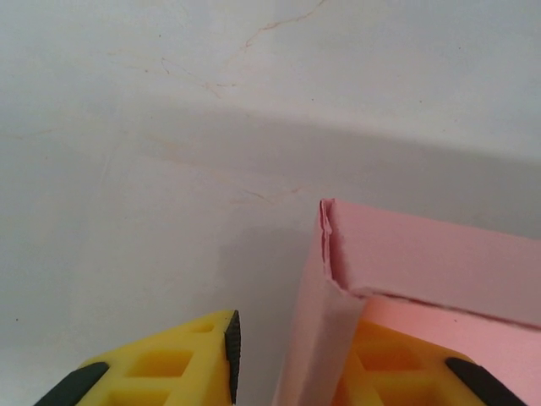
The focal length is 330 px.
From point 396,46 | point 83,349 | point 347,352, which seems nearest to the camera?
point 347,352

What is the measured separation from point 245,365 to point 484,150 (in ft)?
0.420

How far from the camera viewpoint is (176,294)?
0.122 meters

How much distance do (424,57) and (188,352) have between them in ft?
0.477

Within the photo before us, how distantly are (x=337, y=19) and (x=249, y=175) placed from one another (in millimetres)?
79

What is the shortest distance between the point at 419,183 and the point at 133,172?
11.3cm

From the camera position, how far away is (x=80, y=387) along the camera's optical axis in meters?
0.056

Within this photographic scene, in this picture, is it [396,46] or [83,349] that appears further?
[396,46]

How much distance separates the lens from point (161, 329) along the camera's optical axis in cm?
12.0

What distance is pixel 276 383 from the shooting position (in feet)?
0.389

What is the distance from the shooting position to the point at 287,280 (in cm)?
12.5

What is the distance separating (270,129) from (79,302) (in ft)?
0.317

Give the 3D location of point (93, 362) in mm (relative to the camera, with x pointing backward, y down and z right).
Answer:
(-64, 31, -35)

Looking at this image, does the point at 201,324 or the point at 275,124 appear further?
the point at 275,124

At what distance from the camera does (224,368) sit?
75 mm

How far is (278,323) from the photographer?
12.2 centimetres

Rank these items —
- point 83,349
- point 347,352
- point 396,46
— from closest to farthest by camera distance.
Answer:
point 347,352 < point 83,349 < point 396,46

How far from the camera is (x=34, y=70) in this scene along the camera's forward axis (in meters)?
0.133

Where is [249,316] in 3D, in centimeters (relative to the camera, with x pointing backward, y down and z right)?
(-12.2, 4.2, -0.8)

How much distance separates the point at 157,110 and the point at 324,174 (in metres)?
0.071

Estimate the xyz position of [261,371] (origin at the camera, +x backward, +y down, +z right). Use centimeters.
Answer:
(-11.9, 6.1, -0.3)

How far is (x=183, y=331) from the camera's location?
0.077m
